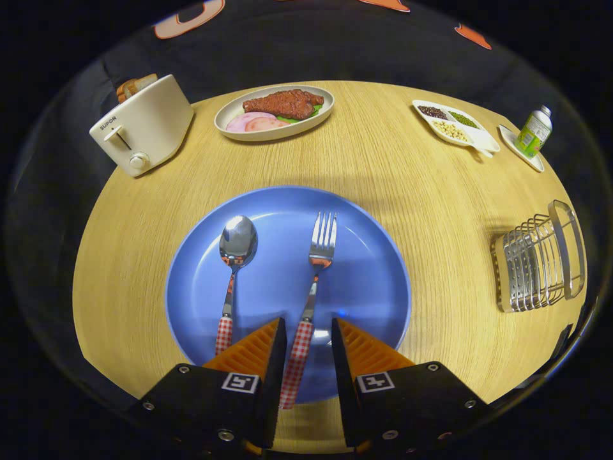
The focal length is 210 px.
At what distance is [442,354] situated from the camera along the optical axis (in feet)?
0.43

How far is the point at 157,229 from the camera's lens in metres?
0.23

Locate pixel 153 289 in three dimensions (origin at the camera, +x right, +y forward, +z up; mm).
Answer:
(-181, 190, -77)

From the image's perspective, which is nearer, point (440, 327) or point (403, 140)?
point (440, 327)

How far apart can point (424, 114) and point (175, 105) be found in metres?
0.45

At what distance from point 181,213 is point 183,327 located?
0.16m

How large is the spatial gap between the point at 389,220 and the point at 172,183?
306mm

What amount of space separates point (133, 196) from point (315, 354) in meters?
0.38

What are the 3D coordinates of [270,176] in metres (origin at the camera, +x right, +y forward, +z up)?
(-0.044, 0.246, 0.075)

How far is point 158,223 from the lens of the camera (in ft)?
0.76

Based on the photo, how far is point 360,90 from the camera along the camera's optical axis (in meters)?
0.35

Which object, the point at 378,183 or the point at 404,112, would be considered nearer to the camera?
the point at 378,183

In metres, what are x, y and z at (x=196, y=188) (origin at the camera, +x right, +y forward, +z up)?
(-0.149, 0.253, 0.067)

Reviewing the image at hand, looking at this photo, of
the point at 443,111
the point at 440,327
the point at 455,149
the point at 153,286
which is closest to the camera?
the point at 440,327

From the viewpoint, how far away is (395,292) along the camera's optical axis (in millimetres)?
149

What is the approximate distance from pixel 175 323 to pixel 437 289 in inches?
9.60

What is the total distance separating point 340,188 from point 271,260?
0.382ft

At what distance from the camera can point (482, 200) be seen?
19.8cm

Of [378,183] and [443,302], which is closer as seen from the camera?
[443,302]

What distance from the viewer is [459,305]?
0.15 meters

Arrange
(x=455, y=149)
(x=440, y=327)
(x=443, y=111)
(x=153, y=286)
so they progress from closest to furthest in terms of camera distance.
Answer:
1. (x=440, y=327)
2. (x=153, y=286)
3. (x=455, y=149)
4. (x=443, y=111)

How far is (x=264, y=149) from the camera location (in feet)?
0.89

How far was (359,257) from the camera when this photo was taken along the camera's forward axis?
0.573ft
